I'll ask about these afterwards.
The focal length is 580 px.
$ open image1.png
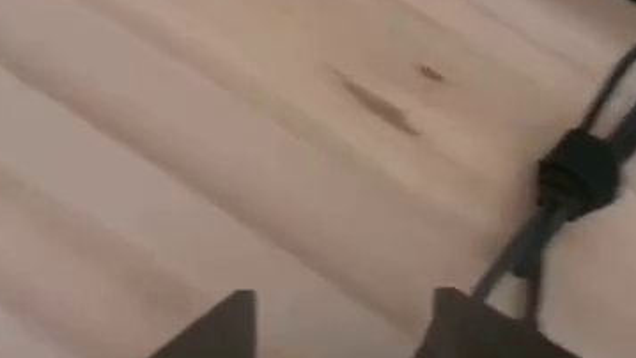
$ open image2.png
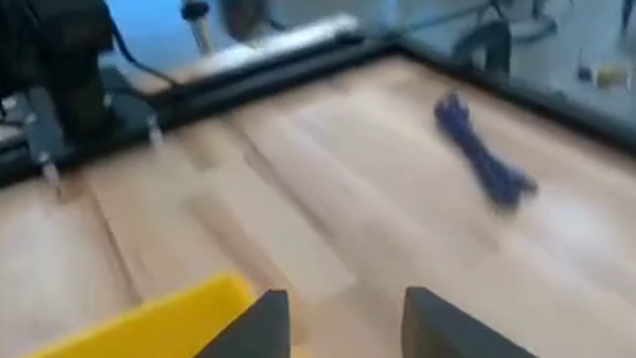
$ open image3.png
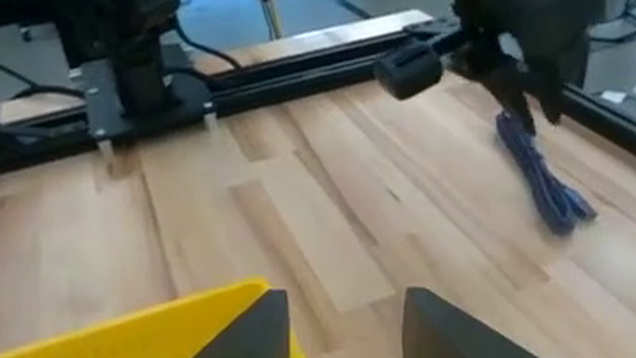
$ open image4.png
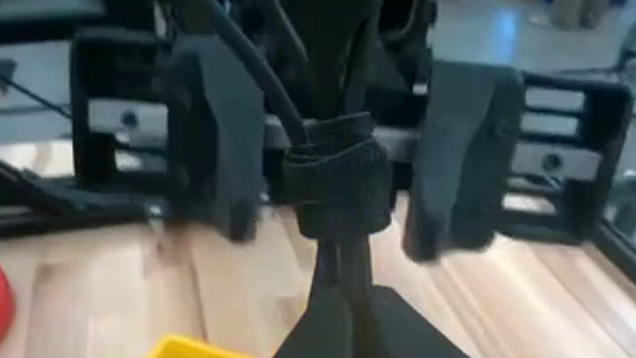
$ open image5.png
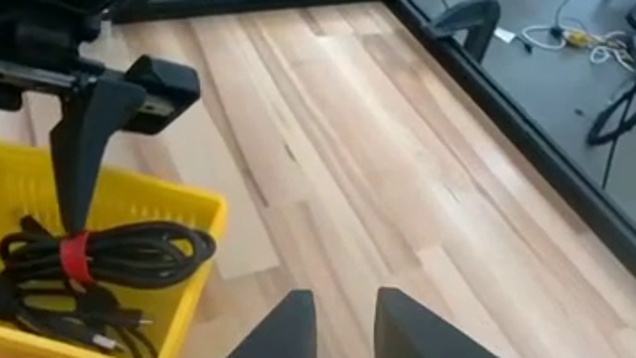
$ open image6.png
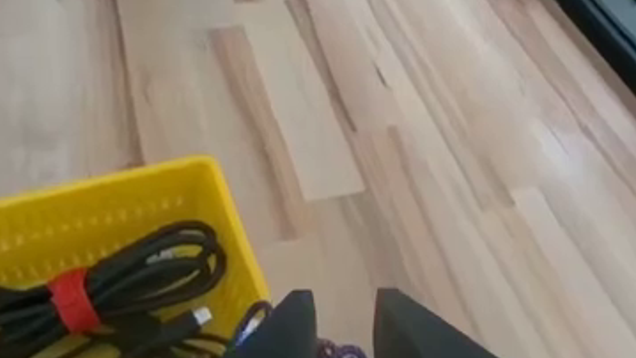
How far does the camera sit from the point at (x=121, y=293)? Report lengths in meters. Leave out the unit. 0.249
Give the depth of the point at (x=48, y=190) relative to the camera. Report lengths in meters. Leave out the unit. 0.255
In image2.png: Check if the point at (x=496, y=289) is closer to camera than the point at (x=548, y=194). Yes.
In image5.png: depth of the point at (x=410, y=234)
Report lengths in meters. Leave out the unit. 0.423
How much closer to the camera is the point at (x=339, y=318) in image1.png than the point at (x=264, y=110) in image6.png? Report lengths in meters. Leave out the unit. 0.260
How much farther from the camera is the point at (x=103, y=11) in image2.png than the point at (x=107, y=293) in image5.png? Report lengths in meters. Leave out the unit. 0.215
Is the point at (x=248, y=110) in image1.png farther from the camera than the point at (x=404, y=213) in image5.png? No.
